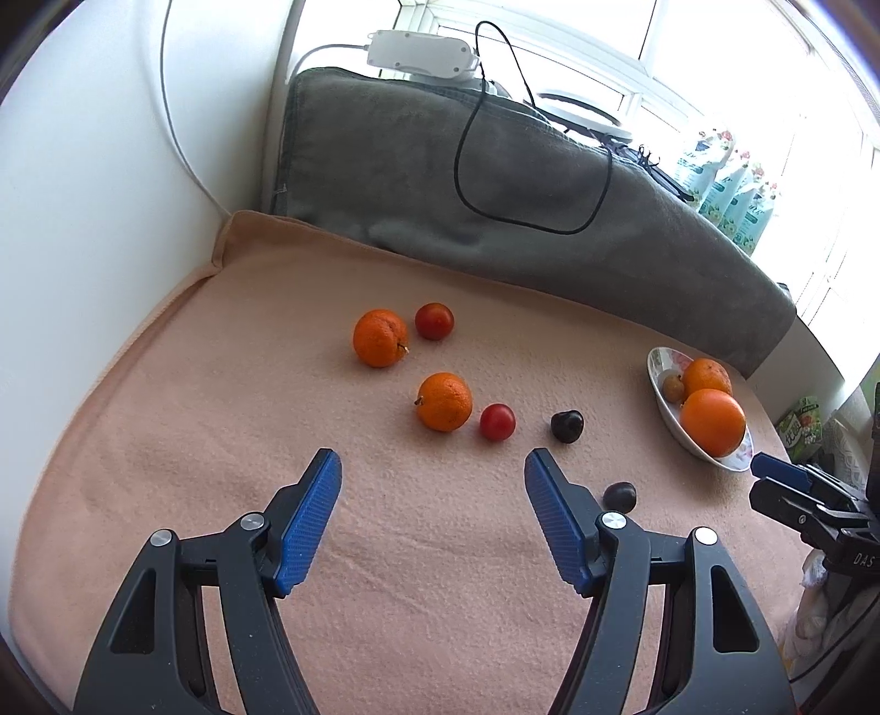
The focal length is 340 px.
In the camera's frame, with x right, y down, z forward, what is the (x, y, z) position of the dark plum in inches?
[3.7, 1.7, 8.7]
